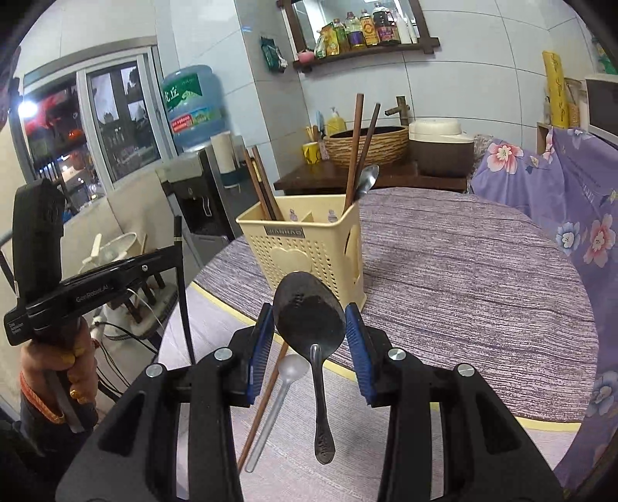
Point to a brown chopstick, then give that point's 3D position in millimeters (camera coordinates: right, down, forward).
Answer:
(262, 404), at (-53, 175, 222)

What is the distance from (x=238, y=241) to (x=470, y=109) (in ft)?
3.849

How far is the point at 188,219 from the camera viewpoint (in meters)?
1.132

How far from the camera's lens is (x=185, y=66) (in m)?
0.884

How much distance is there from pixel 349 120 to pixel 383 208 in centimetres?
82.1

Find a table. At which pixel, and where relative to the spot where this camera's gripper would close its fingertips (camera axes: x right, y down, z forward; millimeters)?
(463, 270), offset (243, -3, 191)

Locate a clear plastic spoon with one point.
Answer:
(287,371)

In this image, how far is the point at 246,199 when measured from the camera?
1108 millimetres

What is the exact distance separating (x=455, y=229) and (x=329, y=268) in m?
0.323

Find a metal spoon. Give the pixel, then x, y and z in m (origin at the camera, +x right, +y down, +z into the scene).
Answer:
(309, 316), at (0.000, 0.032, 0.109)

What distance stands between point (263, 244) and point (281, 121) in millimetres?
962

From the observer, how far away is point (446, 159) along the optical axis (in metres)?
0.624

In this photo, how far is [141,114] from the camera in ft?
2.876

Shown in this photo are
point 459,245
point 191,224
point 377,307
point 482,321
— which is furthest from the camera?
point 191,224

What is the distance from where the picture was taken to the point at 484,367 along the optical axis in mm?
187

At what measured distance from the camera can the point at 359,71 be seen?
0.940 meters

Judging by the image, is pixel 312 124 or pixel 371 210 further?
pixel 312 124

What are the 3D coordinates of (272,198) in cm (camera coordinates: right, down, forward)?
(-5.2, -7.0, 32.3)

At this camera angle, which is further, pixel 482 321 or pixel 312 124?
pixel 312 124

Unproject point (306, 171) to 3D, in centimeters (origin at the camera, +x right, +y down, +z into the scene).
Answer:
(-1.5, -36.0, 105.9)

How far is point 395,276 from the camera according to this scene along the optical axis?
0.357 metres
